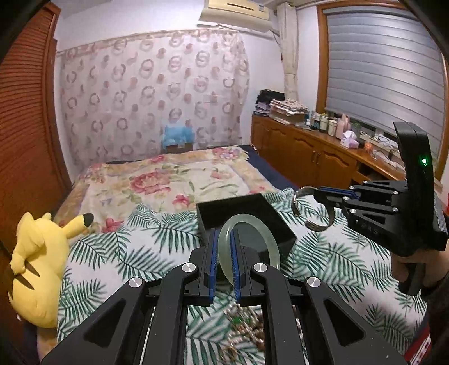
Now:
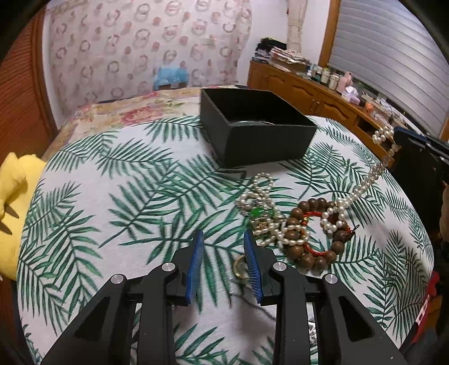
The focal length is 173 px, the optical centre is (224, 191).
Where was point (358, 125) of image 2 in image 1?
[358, 170]
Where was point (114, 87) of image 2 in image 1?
[124, 144]
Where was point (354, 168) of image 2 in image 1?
[339, 253]
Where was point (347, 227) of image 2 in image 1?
hidden
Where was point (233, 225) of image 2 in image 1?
[221, 327]
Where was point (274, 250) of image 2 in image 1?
[249, 343]
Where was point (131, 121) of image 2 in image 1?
[140, 188]
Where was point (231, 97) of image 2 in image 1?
[224, 207]
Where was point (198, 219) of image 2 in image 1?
[197, 323]
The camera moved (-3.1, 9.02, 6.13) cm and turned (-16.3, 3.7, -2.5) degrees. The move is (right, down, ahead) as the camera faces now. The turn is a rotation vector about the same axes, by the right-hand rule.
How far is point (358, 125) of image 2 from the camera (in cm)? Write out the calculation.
In image 1: (358, 170)
Lens distortion: too large to triangulate
Depth by eye ≈ 91.0 cm
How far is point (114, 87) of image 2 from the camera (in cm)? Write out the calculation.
In image 1: (124, 144)
Lens distortion: too large to triangulate
Depth by eye ≈ 135.7 cm
